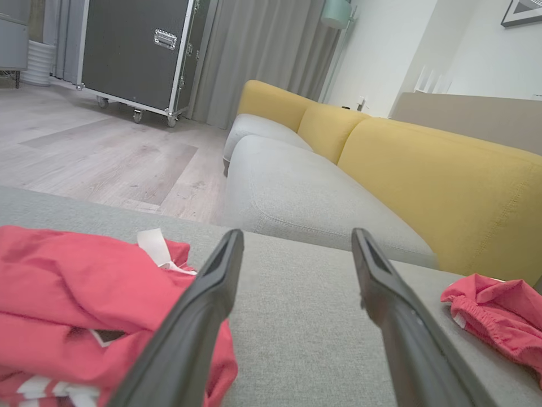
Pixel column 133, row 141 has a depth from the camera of 1906 millimetres.
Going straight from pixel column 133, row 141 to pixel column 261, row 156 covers 1236 millimetres.
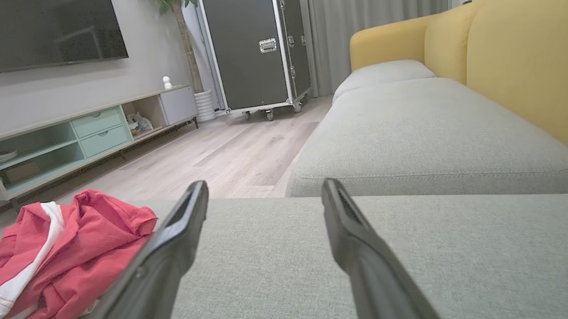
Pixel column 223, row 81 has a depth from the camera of 2734 millimetres.
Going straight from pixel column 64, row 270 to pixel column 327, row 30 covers 3537 millimetres.
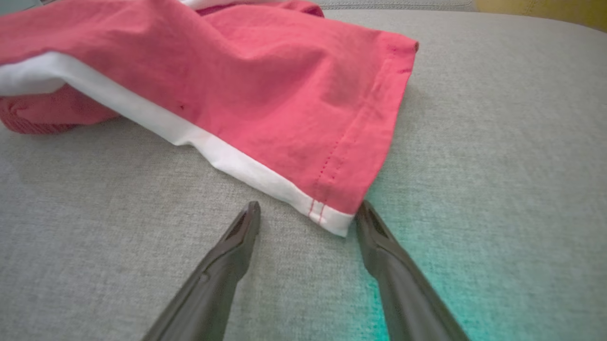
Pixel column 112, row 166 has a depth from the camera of 132 millimetres.
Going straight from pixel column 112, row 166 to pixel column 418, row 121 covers 182 millimetres.
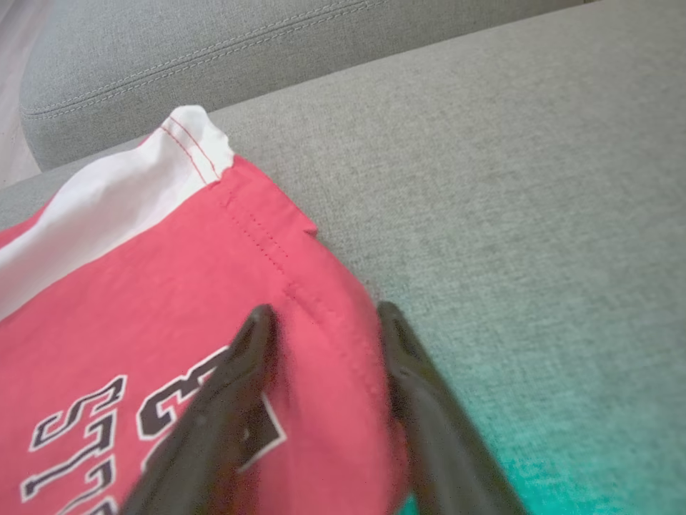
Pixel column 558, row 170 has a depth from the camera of 115 millimetres.
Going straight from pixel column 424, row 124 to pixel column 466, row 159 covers 23 millimetres.
